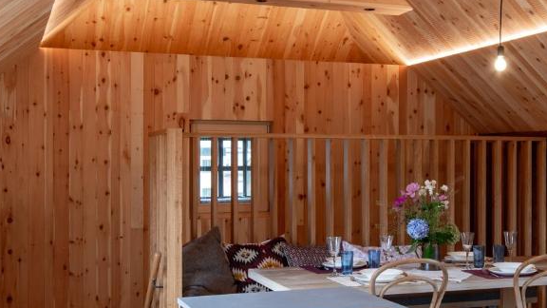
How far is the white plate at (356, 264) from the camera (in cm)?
503.9
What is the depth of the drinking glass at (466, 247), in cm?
516.0
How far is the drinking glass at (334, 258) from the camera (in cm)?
478.1
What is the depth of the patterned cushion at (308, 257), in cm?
585.9
